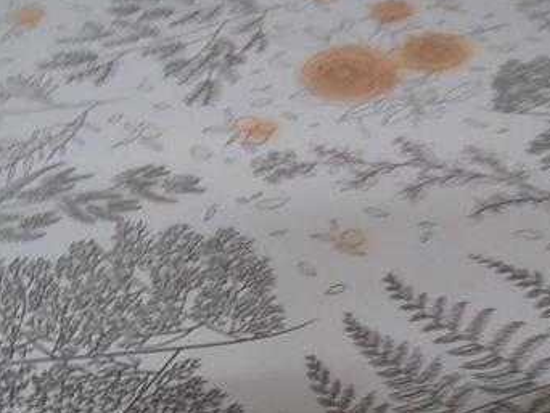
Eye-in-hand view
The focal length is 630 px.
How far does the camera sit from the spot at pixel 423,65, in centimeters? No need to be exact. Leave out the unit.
27

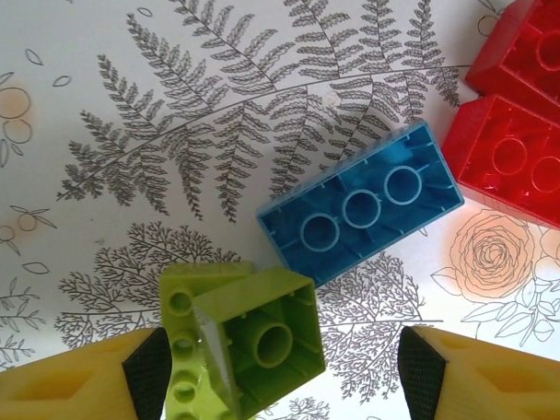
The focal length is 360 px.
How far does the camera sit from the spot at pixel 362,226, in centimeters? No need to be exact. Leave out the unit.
12

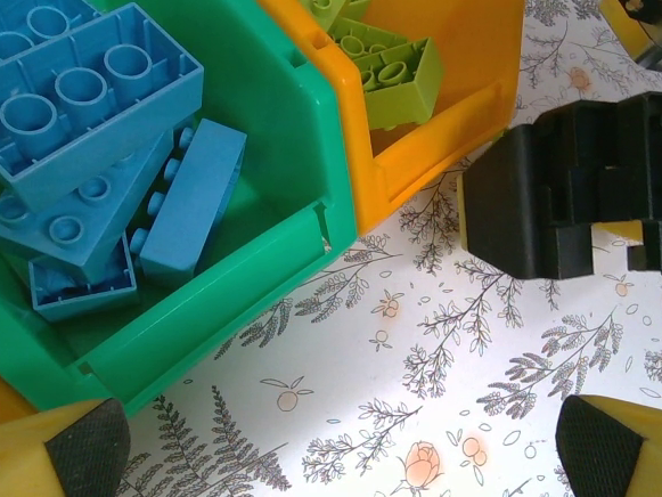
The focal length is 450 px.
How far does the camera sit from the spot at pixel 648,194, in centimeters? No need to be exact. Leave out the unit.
14

